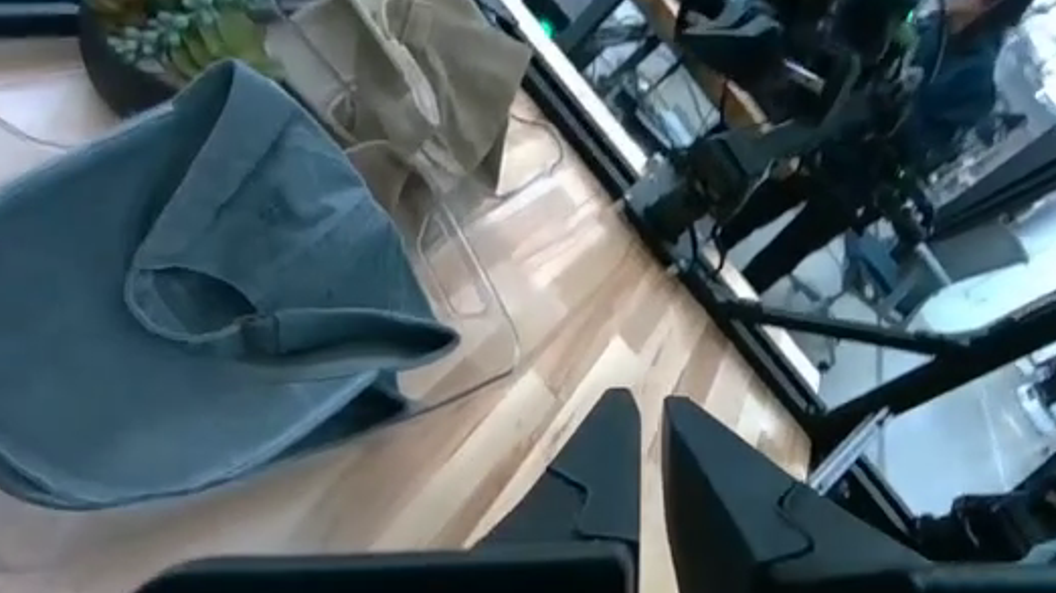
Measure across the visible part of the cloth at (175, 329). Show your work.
Real span: about 15.2 cm
Endpoints: (74, 152), (255, 468)
Apparent span = sqrt((255 - 74)^2 + (468 - 152)^2) = 364 px
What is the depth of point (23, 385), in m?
0.273
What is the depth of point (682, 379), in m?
0.754
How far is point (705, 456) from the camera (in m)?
0.081
